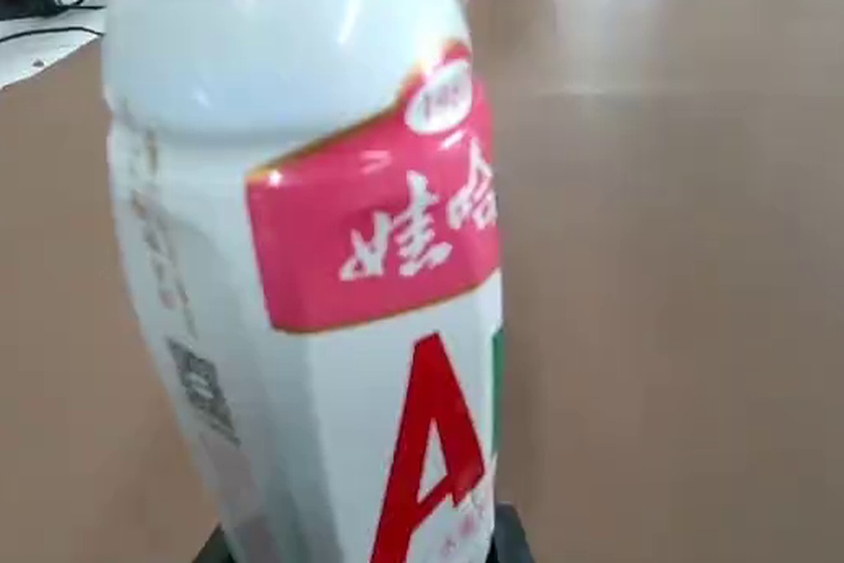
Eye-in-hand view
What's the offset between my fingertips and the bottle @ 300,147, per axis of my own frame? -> Left by 0.1 cm, then up by 8.0 cm, then back by 8.4 cm.
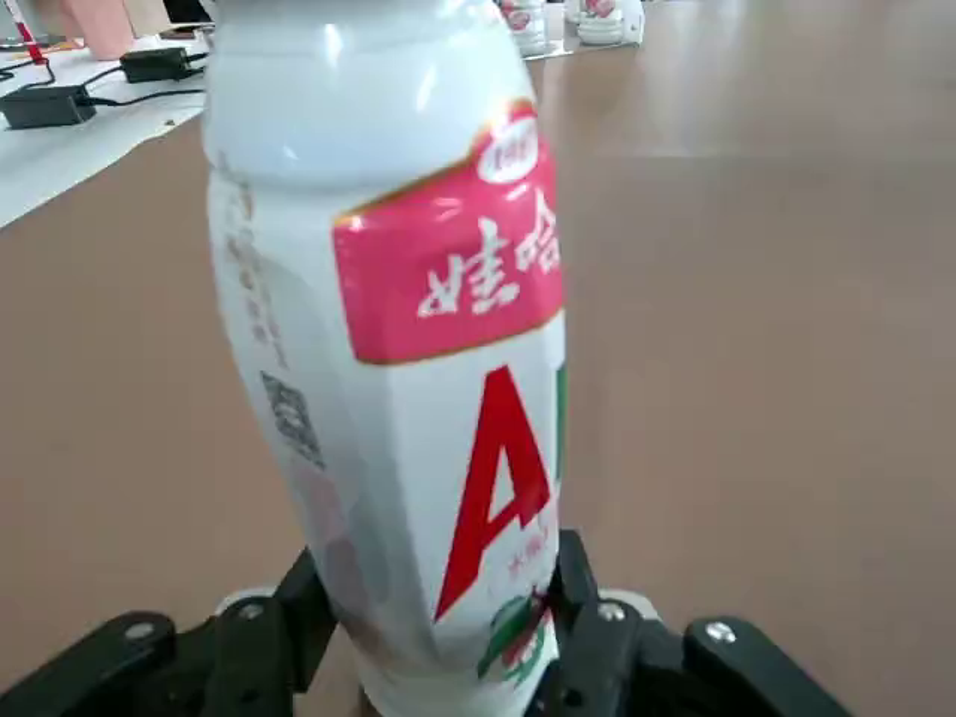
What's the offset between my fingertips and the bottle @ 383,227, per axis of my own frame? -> Left by 0.1 cm, then up by 7.7 cm, then back by 8.4 cm.
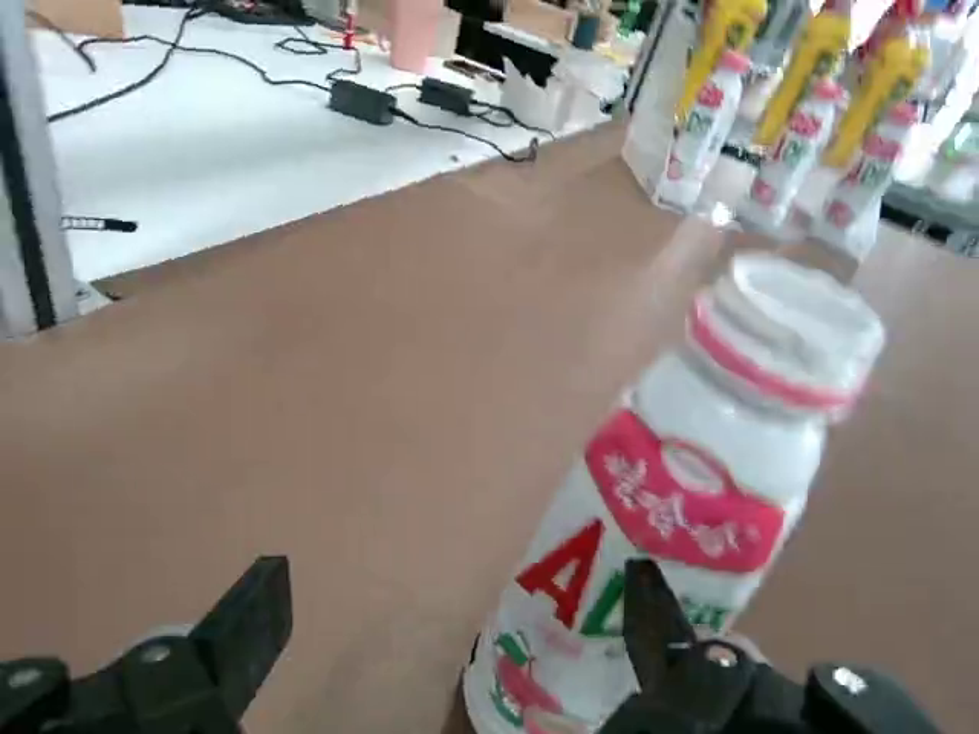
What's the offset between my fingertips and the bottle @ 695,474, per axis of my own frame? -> Right by 5.7 cm, then up by 2.8 cm, then back by 0.9 cm.
